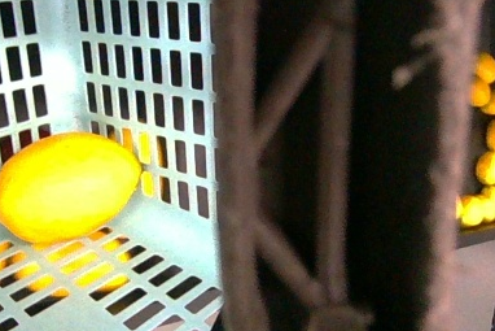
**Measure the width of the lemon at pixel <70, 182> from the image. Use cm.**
7.9 centimetres.

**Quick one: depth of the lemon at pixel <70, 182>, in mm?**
299 millimetres.

